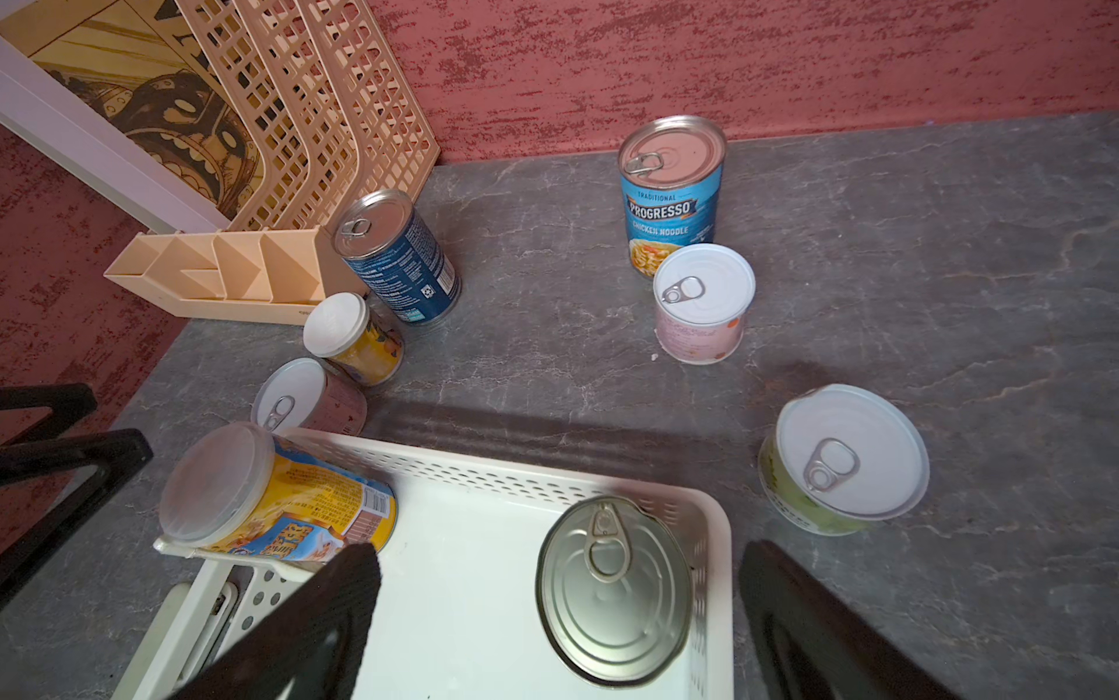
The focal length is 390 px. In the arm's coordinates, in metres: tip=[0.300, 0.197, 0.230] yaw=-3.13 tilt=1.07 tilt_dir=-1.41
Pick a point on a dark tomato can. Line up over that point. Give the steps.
Dark tomato can: pixel (614, 588)
Going straight down, the gripper lands at: (617, 596)
Error right in the picture ≈ -0.001 m
Error up in the picture ≈ 0.002 m
Picture right, in the arm's axes = (cos(yaw), sin(yaw)) = (cos(-3.13), sin(-3.13)) = (-1.000, -0.012)
Picture up, in the arm's axes = (-sin(yaw), cos(yaw)) = (0.012, -1.000)
Move = error right × picture right + error up × picture up = -0.001 × (-1.000, -0.012) + 0.002 × (0.012, -1.000) = (0.001, -0.002) m
Goal = tip + move = (0.300, 0.197) + (0.001, -0.002) = (0.301, 0.195) m
Distance to move = √(0.001² + (-0.002)²) = 0.002 m
Lined up already (within 0.02 m)? 0.002 < 0.02, so yes
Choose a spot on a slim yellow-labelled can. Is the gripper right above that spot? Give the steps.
Slim yellow-labelled can: pixel (285, 492)
Going straight down, the gripper lands at: (617, 596)
Error right in the picture ≈ -0.195 m
Error up in the picture ≈ 0.050 m
Picture right, in the arm's axes = (cos(yaw), sin(yaw)) = (cos(-3.13), sin(-3.13)) = (-1.000, -0.012)
Picture up, in the arm's axes = (-sin(yaw), cos(yaw)) = (0.012, -1.000)
Move = error right × picture right + error up × picture up = -0.195 × (-1.000, -0.012) + 0.050 × (0.012, -1.000) = (0.196, -0.048) m
Goal = tip + move = (0.300, 0.197) + (0.196, -0.048) = (0.496, 0.149) m
Distance to move = √(0.196² + (-0.048)²) = 0.202 m
Lined up (within 0.02 m)? 0.202 ≥ 0.02, so no
